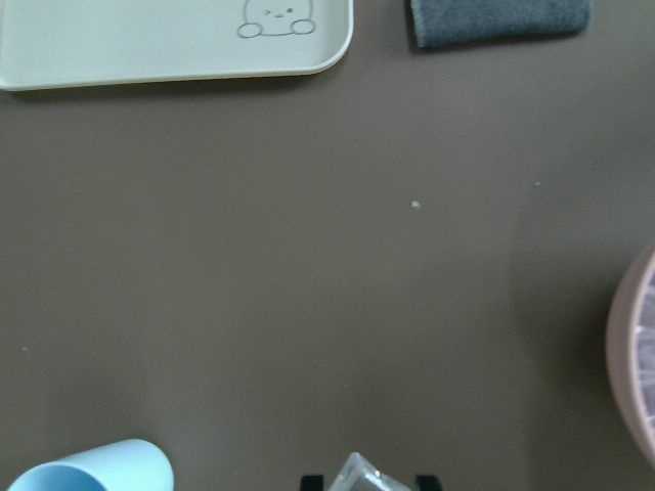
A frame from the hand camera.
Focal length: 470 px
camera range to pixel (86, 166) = 36.8 centimeters
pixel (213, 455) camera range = 32.9 centimeters
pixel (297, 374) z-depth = 32.8 centimeters
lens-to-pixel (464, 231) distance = 32.7 centimeters
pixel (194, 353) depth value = 33.9 centimeters
